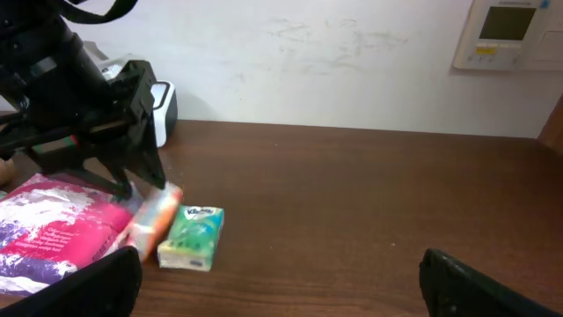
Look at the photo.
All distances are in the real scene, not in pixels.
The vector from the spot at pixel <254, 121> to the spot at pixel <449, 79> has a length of 16.1 inches.
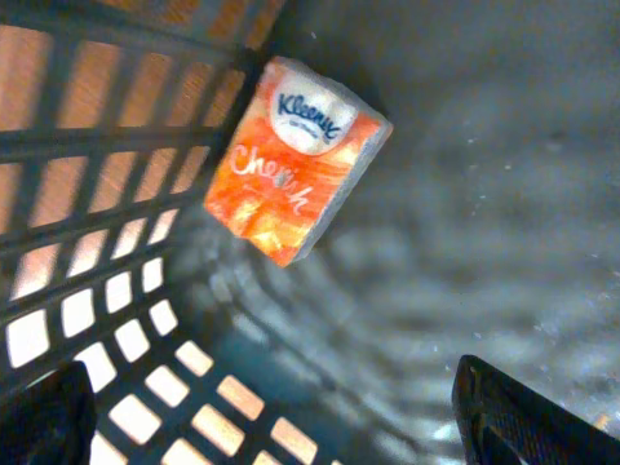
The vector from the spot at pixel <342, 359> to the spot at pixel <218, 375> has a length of 2.6 inches.
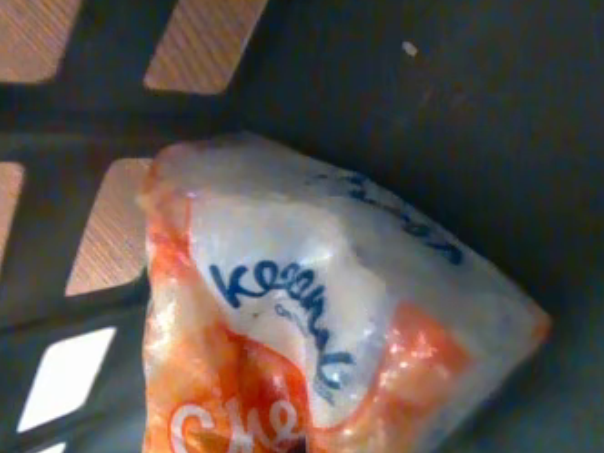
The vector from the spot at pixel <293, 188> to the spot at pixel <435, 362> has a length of 1.1 inches.
